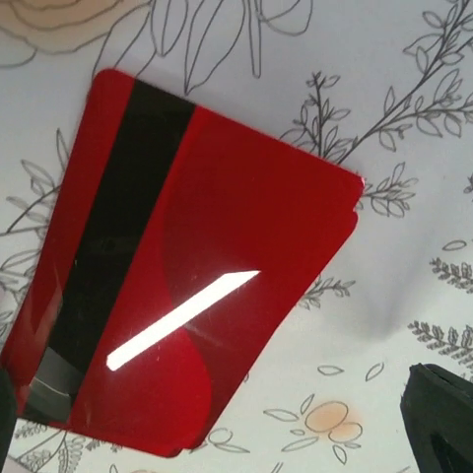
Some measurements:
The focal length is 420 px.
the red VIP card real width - 5.5 cm
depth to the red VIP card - 8.5 cm
